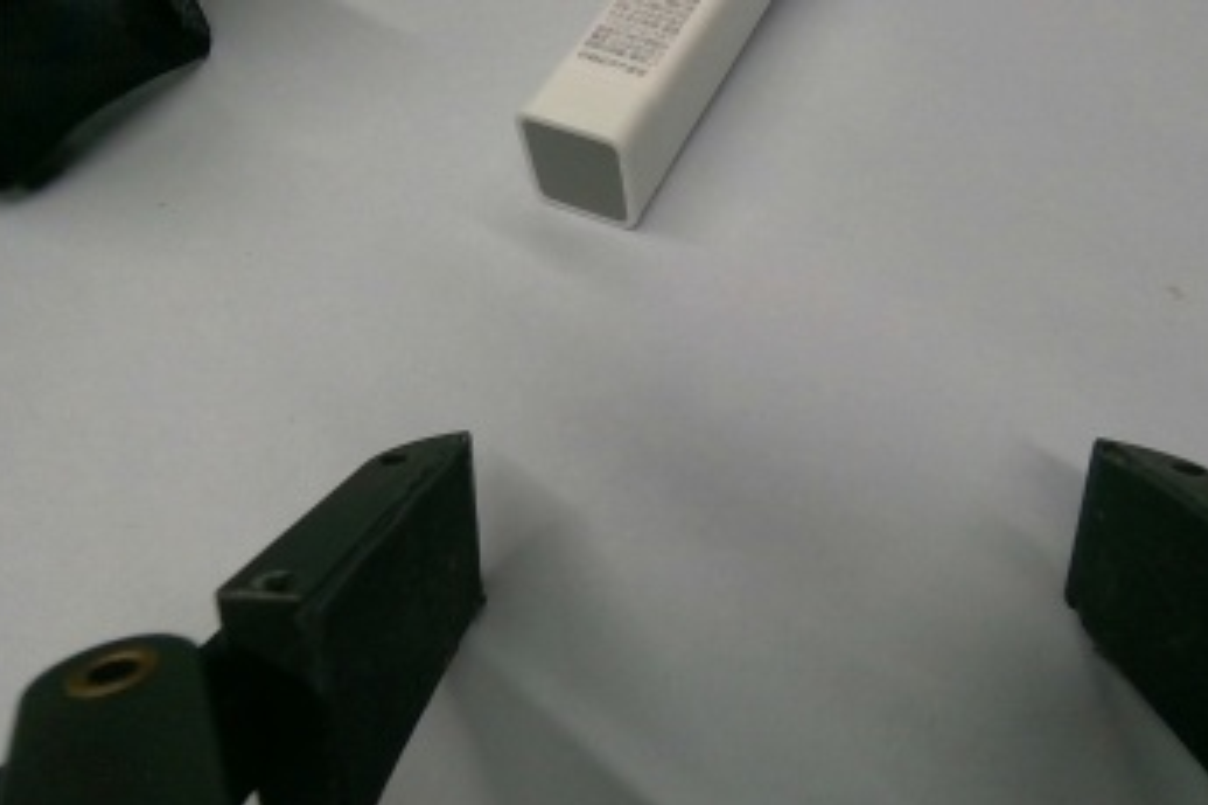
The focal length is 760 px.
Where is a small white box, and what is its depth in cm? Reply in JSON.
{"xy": [642, 92], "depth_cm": 11.8}
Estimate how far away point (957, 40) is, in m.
0.155
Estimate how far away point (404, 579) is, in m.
0.067
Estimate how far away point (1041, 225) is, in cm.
13.0
